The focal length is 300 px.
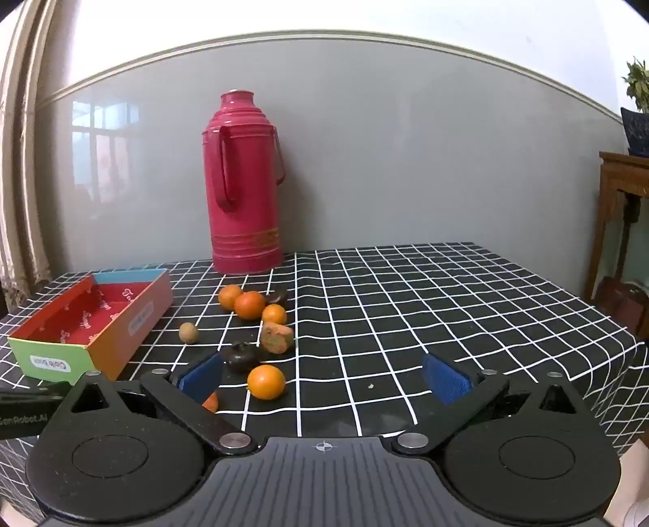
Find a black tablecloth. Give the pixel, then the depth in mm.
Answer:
(446, 308), 401 mm

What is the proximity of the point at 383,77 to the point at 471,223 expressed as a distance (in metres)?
0.44

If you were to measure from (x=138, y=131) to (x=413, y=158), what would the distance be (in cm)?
67.4

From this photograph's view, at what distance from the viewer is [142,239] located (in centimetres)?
65.7

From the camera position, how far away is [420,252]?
66.5 cm

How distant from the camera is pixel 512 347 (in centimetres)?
29.4

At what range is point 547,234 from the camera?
77.1 centimetres

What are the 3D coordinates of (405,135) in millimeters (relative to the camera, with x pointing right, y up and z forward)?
(194, 347, 646)

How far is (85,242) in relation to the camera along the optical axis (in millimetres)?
636

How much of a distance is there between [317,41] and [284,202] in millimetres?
413

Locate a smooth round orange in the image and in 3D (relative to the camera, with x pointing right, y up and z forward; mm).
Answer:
(266, 382), at (-48, -85, 242)

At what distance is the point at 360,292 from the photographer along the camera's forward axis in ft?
1.54

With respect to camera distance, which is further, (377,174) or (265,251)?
(377,174)

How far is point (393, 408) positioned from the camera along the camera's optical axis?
233mm

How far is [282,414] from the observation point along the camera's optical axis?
0.766 feet

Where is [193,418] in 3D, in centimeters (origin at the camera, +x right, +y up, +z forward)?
(-3.1, -3.3, 6.3)

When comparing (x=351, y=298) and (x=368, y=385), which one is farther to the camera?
(x=351, y=298)

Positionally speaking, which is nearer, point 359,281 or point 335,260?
point 359,281

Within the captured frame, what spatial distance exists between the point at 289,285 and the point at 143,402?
0.43 metres
